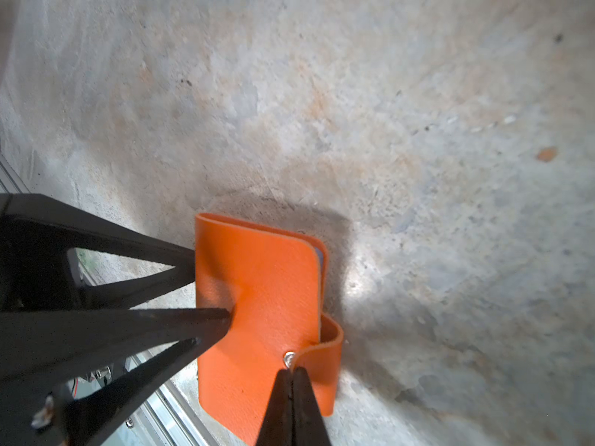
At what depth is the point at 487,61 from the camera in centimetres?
7.3

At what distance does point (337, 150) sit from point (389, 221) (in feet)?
0.103

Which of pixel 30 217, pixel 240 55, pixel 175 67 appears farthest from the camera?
pixel 175 67

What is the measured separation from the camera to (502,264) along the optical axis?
0.075 m

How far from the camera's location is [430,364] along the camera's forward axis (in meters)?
0.088

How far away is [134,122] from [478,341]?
0.207 meters

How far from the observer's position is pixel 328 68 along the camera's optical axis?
0.095m

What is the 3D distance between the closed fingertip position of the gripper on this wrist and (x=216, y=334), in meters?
0.038

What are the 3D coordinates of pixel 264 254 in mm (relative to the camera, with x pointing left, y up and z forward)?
(13, -12, 100)

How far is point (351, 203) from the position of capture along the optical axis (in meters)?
0.096

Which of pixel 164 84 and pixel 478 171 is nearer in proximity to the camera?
pixel 478 171

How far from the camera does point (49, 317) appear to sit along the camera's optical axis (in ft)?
0.213

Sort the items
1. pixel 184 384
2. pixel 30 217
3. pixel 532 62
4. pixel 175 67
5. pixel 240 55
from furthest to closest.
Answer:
pixel 184 384
pixel 175 67
pixel 240 55
pixel 30 217
pixel 532 62

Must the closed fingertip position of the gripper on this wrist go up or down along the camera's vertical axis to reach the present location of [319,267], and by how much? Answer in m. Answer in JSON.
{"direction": "up", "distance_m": 0.041}

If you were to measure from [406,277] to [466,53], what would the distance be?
0.064 meters

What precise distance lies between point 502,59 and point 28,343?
14.0 centimetres

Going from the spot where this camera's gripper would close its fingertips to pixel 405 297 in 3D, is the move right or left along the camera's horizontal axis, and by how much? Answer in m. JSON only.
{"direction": "right", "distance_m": 0.043}

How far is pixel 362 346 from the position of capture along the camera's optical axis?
10.0 centimetres

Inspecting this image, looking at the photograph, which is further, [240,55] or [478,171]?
[240,55]

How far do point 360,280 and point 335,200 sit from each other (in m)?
0.030

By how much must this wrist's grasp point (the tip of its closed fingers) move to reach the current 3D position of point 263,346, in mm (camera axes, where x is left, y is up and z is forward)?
(10, 6, 15)

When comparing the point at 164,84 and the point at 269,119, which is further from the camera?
the point at 164,84

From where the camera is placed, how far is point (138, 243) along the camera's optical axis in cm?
11.4

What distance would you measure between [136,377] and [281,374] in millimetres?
60

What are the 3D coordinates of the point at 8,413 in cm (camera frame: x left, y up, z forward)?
(7.2, -4.4, 5.6)

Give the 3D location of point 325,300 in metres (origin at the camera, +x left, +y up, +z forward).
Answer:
(-0.012, -0.031, 0.106)

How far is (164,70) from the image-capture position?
0.462 feet
